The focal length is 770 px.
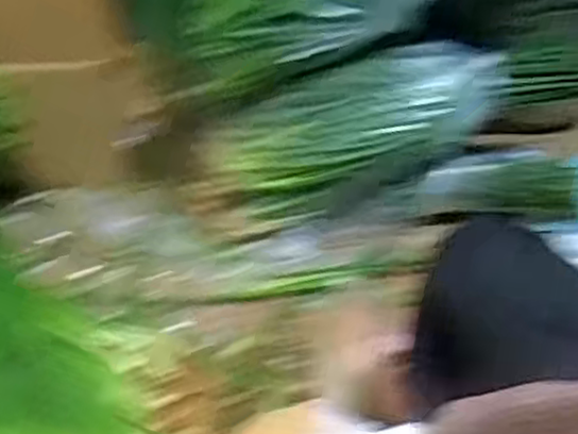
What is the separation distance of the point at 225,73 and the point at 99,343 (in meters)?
0.364

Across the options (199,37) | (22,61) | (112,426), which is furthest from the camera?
(22,61)

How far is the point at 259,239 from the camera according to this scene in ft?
3.406

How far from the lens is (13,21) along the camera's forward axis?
3.243 feet

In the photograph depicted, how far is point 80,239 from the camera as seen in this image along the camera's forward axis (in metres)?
1.105

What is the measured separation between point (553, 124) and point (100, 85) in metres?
0.669

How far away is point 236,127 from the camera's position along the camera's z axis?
1001mm

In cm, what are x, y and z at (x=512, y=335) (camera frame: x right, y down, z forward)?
(15.6, 8.3, 55.5)

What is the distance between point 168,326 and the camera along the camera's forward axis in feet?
3.238

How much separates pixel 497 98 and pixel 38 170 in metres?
0.658

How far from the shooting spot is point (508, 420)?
42.9 cm

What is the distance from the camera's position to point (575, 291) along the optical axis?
53.2 cm

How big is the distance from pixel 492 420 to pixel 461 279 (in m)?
0.124

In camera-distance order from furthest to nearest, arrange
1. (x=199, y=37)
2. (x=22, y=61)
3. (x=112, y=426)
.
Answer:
(x=22, y=61)
(x=199, y=37)
(x=112, y=426)

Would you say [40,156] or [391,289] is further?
[40,156]

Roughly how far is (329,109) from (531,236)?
464 millimetres

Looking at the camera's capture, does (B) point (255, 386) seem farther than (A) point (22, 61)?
No

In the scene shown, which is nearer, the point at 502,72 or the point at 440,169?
the point at 502,72

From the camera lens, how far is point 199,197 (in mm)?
1020

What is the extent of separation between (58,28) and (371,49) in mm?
403

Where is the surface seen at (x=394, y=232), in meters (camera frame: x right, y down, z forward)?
(0.143, 0.021, 1.073)

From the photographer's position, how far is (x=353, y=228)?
3.457 ft

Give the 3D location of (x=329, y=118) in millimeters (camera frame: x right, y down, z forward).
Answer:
(49, -120, 958)
